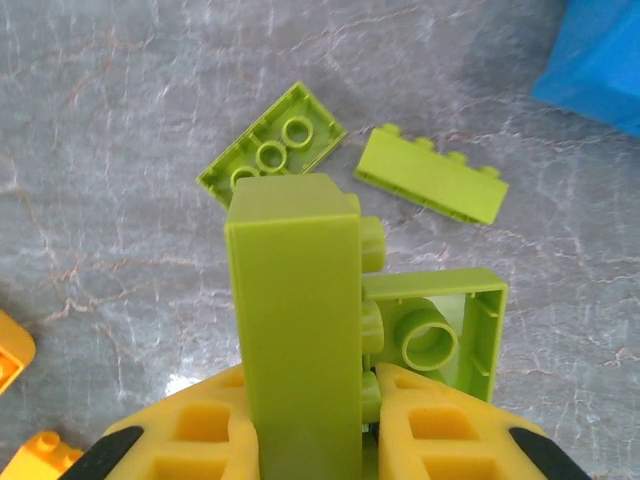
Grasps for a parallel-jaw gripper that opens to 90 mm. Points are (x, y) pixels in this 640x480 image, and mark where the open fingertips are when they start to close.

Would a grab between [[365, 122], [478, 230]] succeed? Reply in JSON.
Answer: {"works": true}

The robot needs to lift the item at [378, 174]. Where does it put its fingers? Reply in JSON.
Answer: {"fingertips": [[402, 221], [440, 132]]}

